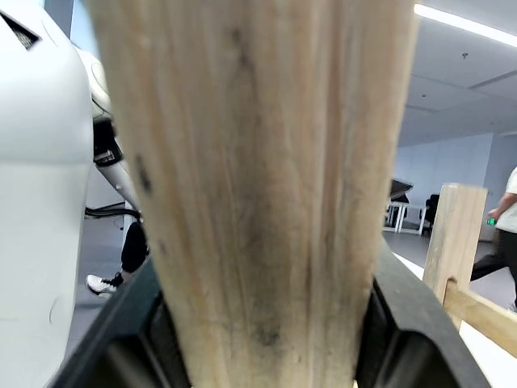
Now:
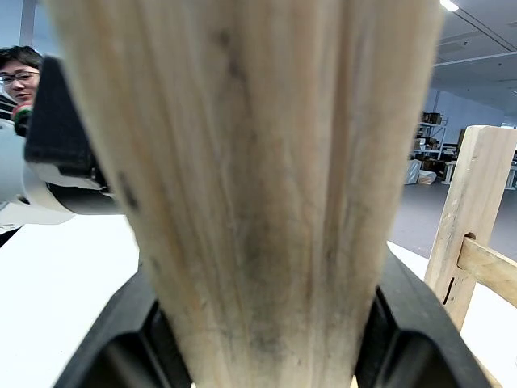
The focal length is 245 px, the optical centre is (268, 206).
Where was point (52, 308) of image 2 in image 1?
hidden
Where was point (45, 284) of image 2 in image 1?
hidden
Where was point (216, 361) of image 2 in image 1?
moved
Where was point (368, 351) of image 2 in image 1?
on the gripper
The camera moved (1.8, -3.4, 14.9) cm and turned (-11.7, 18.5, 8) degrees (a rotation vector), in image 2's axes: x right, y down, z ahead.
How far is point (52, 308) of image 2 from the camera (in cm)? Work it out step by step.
Same point in image 1: hidden, so can't triangulate
Depth: about 30.7 cm
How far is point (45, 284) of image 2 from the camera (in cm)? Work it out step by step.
Same point in image 1: hidden, so can't triangulate
Depth: about 34.9 cm
